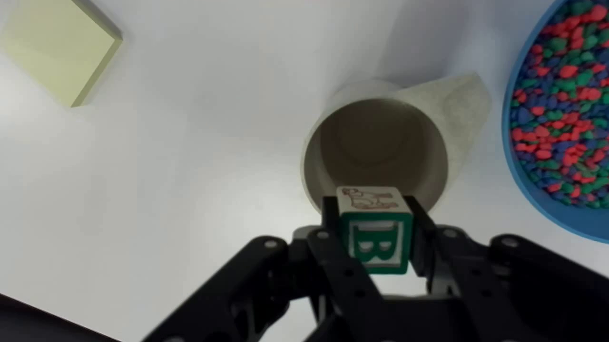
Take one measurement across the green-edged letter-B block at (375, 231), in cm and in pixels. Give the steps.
Actual size ≈ 4.2 cm
Edges: (375, 186), (375, 273)
Size in the image = 273 - 186 = 87 px
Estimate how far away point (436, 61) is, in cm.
25.1
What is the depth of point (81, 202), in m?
0.341
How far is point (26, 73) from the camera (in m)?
0.303
